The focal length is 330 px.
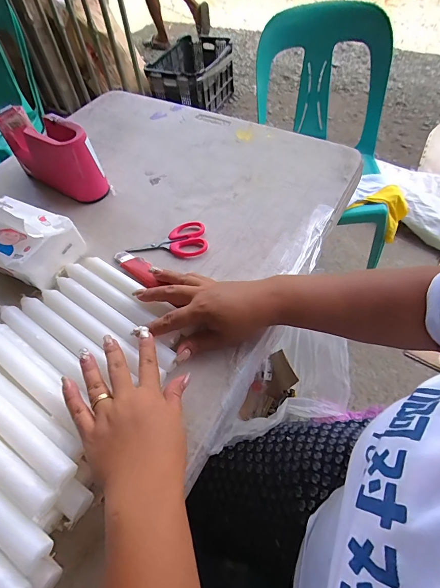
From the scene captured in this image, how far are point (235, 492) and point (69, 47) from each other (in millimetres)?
2092

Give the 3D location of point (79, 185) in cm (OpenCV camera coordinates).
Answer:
(-21.7, -16.7, 50.8)

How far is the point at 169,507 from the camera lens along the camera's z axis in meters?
0.24

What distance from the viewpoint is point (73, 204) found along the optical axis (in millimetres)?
537

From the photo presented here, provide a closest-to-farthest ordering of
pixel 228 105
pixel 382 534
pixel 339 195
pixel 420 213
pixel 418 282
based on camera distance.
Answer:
pixel 382 534 → pixel 418 282 → pixel 339 195 → pixel 420 213 → pixel 228 105

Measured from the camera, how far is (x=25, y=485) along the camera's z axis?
258mm

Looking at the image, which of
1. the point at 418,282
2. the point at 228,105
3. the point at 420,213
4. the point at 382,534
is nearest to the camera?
the point at 382,534

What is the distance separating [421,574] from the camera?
159 millimetres

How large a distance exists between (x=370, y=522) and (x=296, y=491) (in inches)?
9.15

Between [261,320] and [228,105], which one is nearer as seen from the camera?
[261,320]

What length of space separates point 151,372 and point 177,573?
146mm

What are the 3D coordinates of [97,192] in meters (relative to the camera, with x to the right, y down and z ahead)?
(-0.193, -0.159, 0.518)

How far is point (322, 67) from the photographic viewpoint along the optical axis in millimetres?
1007

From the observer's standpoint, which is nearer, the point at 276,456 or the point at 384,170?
the point at 276,456

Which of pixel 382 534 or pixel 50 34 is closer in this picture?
pixel 382 534

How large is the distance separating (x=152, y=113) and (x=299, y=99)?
68.0cm

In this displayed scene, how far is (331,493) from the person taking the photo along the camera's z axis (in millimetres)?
382

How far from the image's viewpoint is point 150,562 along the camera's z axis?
21.3 cm

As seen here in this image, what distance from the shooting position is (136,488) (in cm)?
23.6

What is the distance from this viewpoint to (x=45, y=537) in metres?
0.24

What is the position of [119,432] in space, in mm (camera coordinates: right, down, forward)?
(-79, 109, 262)

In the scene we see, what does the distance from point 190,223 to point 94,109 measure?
0.42m

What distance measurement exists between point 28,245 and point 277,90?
2.36 meters
